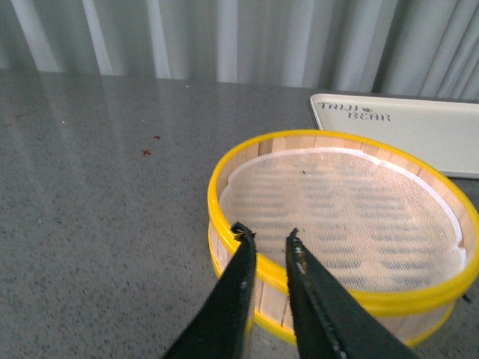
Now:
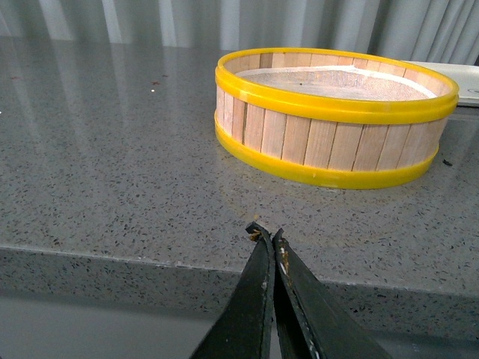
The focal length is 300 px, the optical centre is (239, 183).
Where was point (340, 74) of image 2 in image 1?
[347, 157]
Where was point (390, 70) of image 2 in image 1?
[402, 164]
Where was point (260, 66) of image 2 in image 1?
[258, 153]
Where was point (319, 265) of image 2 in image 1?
out of view
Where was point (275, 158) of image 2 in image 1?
[275, 322]
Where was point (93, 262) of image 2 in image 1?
out of view
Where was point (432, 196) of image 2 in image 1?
out of view
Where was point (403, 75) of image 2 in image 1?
[418, 174]
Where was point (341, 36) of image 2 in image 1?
[346, 68]
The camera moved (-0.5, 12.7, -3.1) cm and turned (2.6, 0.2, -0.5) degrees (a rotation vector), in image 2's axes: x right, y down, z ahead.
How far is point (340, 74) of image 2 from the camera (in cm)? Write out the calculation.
Match in image 1: (347, 157)
Lens distortion: small
With the camera's turn undone = (347, 157) rotated by (-2.6, -0.2, 0.5) degrees = (346, 172)
Parallax in y = 172 − 74 = 98 px
Pixels from centre = 172 − 183 = -11 px
Depth = (focal length × move down − pixels from centre × move ahead) ÷ parallax = (300 × 12.7 − (-11) × (-3.1)) ÷ 98 = (3810 − 34.1) ÷ 98 = 3775.9 ÷ 98 = 38.5 cm
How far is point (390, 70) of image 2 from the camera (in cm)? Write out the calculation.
Match in image 1: (402, 164)
Lens distortion: small
With the camera's turn undone = (402, 164) rotated by (-2.6, -0.2, 0.5) degrees = (400, 179)
Parallax in y = 179 − 70 = 109 px
Pixels from centre = 179 − 183 = -4 px
Depth = (focal length × move down − pixels from centre × move ahead) ÷ parallax = (300 × 12.7 − (-4) × (-3.1)) ÷ 109 = (3810 − 12.4) ÷ 109 = 3797.6 ÷ 109 = 34.8 cm
